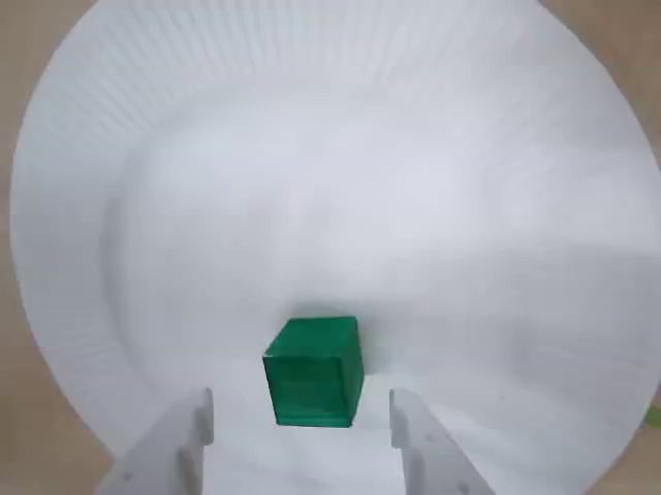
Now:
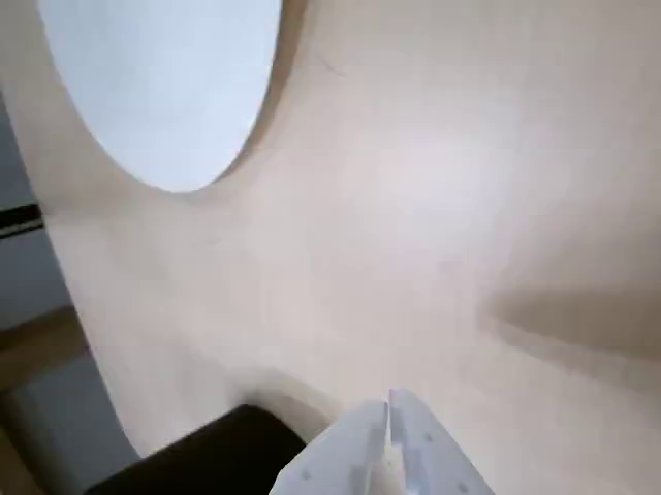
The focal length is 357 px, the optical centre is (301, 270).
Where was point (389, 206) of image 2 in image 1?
out of view
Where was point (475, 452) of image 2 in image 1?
out of view
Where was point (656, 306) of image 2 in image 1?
out of view
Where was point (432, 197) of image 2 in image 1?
out of view
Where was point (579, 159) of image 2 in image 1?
out of view
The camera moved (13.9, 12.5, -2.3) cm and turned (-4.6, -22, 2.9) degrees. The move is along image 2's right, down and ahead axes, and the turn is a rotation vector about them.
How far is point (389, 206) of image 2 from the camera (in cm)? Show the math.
In image 1: out of view, so can't triangulate
Depth by eye ~ 12.1 cm
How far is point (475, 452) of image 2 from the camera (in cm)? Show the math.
In image 1: out of view, so can't triangulate
Depth by eye ~ 14.1 cm
